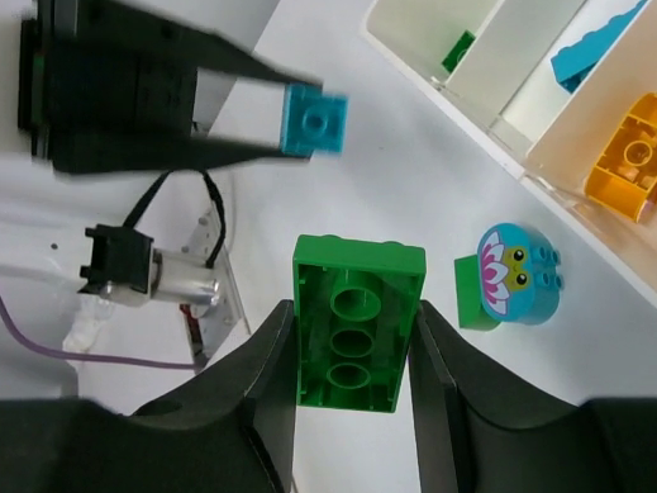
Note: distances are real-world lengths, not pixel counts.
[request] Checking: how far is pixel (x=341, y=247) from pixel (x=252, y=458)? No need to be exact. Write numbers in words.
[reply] six centimetres
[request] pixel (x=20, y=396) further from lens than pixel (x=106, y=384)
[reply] yes
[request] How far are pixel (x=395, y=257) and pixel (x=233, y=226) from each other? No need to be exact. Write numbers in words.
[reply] fifty-eight centimetres
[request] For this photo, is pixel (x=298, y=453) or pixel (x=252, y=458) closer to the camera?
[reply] pixel (x=252, y=458)
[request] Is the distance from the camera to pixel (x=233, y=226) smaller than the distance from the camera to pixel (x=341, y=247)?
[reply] no
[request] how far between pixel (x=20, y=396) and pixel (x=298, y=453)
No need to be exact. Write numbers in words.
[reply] one hundred twelve centimetres
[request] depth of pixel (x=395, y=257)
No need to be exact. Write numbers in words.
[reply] twelve centimetres
